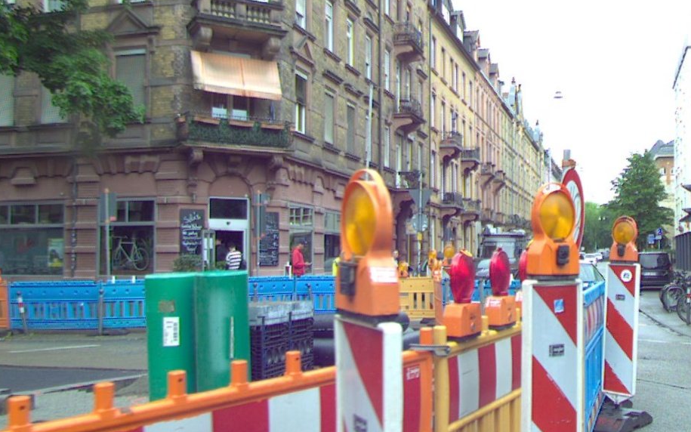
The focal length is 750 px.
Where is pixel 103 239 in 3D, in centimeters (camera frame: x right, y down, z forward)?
(-732, 68, 2369)

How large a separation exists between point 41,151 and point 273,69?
298 inches

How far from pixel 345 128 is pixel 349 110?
125 cm

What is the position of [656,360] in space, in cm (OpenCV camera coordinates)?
(436, 195, 1012)

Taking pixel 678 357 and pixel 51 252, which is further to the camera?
pixel 51 252

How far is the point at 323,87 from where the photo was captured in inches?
1095

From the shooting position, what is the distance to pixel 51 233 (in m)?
24.2

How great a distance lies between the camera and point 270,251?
23.5 metres

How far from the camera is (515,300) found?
9620 mm

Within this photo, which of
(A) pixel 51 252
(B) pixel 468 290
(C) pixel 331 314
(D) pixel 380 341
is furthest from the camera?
(A) pixel 51 252

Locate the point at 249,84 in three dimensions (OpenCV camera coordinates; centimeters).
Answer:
(-279, -373, 2265)

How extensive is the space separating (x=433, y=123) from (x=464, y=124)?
9.15 meters

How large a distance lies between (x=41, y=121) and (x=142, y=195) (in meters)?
4.50

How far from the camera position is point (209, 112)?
22922 mm

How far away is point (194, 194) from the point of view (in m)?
22.5

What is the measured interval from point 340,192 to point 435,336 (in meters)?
15.8

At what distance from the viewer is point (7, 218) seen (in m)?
26.6

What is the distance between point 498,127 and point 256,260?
4893 centimetres

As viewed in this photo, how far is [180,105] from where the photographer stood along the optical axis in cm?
2262

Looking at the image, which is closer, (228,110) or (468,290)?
(468,290)

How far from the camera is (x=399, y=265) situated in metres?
36.9

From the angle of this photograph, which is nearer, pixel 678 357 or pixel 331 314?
pixel 678 357

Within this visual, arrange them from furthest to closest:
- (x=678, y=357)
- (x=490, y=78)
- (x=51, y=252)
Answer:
(x=490, y=78) → (x=51, y=252) → (x=678, y=357)
